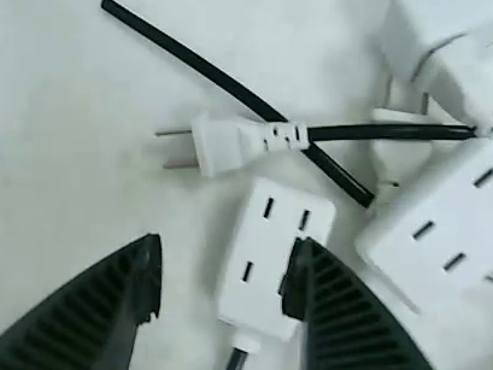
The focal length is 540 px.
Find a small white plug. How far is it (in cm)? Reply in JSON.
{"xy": [228, 142], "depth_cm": 19.0}
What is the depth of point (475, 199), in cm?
14.8
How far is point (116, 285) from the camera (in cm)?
11.8
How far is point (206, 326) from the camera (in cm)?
19.5
